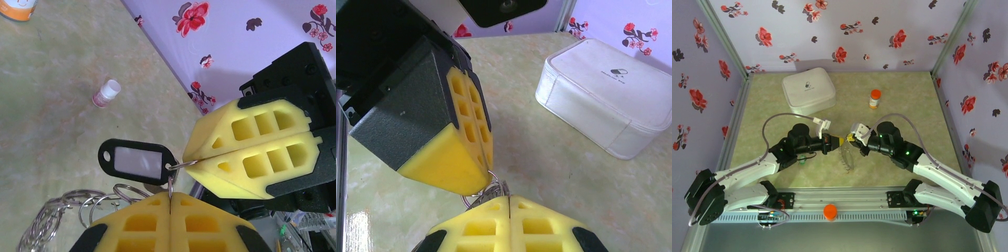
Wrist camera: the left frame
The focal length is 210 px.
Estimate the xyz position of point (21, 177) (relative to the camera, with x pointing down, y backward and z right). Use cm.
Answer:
(5.8, -23.2, -16.7)

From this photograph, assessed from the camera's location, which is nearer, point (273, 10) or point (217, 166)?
point (217, 166)

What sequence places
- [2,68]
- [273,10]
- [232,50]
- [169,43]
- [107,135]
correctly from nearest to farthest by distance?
[2,68]
[107,135]
[273,10]
[232,50]
[169,43]

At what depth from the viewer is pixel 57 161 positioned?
0.880 feet

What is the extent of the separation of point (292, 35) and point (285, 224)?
608 mm

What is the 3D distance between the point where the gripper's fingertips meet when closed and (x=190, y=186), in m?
0.37

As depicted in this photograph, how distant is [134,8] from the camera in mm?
692

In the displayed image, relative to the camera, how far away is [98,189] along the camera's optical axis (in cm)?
29.1

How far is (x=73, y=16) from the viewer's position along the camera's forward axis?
436 millimetres

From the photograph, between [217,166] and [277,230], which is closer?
[217,166]

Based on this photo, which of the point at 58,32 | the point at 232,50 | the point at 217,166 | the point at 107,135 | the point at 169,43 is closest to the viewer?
the point at 217,166

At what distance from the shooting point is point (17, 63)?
0.29 metres

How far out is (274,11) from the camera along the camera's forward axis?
547 millimetres

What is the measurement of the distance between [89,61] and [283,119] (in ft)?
1.27

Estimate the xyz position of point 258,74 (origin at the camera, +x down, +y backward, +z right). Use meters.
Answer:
(-0.038, -0.153, 0.067)

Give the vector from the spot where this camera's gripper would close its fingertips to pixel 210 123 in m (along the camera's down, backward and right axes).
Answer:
(-0.031, -0.012, 0.021)

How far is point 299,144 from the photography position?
10.3cm

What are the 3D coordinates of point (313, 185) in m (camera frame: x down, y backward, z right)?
(0.029, -0.098, 0.070)

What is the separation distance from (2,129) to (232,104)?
26.6 cm

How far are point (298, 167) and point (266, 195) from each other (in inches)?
0.86

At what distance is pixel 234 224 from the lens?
0.06m

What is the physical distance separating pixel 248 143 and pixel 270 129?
15 millimetres

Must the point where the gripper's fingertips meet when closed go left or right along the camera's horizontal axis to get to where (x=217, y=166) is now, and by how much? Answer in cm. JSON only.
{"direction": "right", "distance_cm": 2.2}

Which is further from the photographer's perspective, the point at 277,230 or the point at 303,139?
the point at 277,230

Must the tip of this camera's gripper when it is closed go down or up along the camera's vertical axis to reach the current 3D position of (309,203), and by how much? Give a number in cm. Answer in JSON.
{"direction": "down", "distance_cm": 2.1}

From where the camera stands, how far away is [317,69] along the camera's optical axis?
0.379ft

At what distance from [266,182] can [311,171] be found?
24mm
